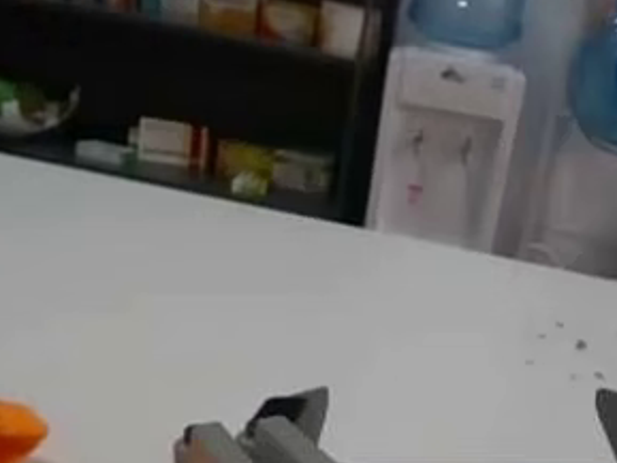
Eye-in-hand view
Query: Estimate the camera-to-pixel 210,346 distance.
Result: 0.44 metres from the camera.
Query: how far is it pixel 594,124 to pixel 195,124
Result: About 1.10 metres apart.
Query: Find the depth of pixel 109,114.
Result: About 2.09 metres.
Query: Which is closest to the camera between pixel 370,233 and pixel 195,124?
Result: The nearer one is pixel 370,233.
